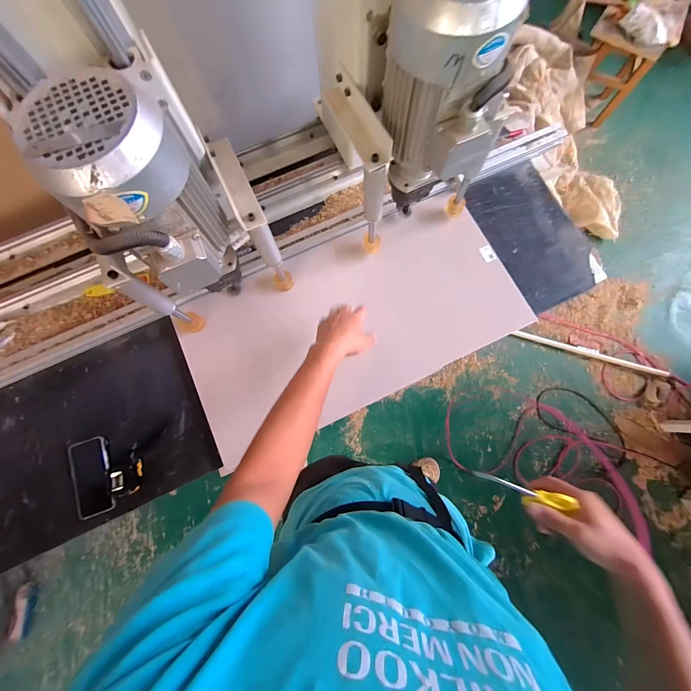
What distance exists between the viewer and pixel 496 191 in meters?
0.809

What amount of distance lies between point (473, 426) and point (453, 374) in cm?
25.4

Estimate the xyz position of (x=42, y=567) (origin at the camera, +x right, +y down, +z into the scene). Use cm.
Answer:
(-126.2, 92.3, 130.5)

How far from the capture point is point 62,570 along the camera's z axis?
1302mm

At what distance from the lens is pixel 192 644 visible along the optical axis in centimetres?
19.6

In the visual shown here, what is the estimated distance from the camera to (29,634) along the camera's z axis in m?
1.246

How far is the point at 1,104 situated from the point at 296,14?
71.7cm

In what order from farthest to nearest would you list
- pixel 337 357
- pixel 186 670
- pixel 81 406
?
pixel 81 406
pixel 337 357
pixel 186 670

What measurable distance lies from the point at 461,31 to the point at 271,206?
52.1cm

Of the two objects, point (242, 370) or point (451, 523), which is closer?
point (451, 523)

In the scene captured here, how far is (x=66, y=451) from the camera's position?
25.89 inches

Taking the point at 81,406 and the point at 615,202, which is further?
the point at 615,202

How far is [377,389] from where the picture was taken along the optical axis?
4.849ft

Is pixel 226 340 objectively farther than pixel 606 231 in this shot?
No

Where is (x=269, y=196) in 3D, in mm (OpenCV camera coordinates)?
(-187, -370, 775)

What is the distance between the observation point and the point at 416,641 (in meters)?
0.232

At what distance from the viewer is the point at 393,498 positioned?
476 millimetres

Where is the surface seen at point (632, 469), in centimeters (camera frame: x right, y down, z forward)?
(126.3, 54.5, 138.1)

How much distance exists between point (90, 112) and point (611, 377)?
77.29 inches

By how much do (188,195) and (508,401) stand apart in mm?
1523

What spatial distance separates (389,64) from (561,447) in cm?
159.8

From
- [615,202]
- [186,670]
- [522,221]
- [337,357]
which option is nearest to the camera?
[186,670]

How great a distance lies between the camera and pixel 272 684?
0.187m
